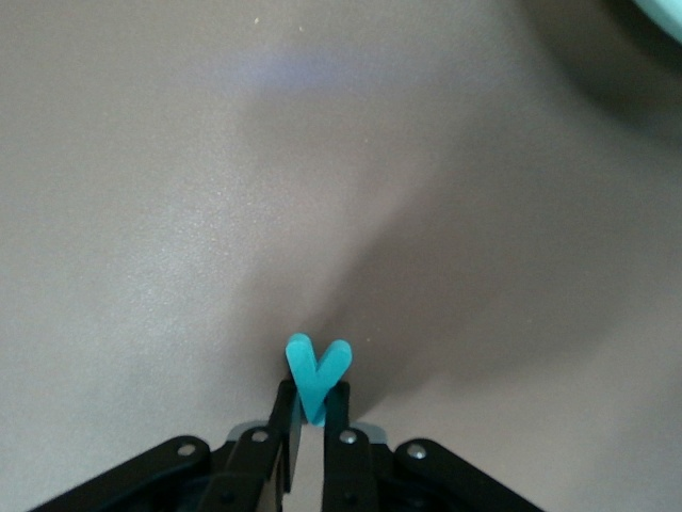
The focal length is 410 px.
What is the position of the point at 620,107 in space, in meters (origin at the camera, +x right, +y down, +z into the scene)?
(0.090, -0.049, 0.133)

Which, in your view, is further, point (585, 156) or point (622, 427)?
point (622, 427)

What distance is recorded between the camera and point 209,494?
8.9 cm

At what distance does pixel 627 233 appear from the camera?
0.142m

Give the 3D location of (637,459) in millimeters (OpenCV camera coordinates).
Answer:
(116, 80, 162)

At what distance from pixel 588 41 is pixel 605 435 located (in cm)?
14.3

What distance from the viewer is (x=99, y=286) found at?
0.491 ft

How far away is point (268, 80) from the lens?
0.134 meters

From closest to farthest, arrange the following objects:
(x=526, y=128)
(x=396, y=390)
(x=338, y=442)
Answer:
(x=338, y=442) → (x=526, y=128) → (x=396, y=390)

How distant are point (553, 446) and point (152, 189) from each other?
0.179m

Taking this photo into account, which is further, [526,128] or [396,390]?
[396,390]

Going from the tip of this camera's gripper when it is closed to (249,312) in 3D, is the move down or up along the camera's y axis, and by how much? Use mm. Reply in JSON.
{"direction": "up", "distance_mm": 40}

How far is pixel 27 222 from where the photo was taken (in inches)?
5.71

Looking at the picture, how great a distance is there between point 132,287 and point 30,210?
0.143 feet

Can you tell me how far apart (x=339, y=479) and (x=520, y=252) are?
0.096 m

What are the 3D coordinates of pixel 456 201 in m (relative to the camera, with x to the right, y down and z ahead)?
(0.039, -0.019, 0.141)

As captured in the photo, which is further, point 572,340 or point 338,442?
point 572,340

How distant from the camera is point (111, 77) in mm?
134

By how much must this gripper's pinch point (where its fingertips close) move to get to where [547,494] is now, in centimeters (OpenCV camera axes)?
(9.3, 3.6, 0.2)

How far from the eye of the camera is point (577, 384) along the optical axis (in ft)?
0.508

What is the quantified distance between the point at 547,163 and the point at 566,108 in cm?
1.8

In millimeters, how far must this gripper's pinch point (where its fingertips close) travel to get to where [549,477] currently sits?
98

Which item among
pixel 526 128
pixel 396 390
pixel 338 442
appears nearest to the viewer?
pixel 338 442

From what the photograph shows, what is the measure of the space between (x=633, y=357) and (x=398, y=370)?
88 mm

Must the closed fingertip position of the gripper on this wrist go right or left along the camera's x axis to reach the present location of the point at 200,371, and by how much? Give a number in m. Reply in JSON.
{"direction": "left", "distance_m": 0.043}

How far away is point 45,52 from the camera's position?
133 mm

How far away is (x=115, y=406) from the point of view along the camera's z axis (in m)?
0.160
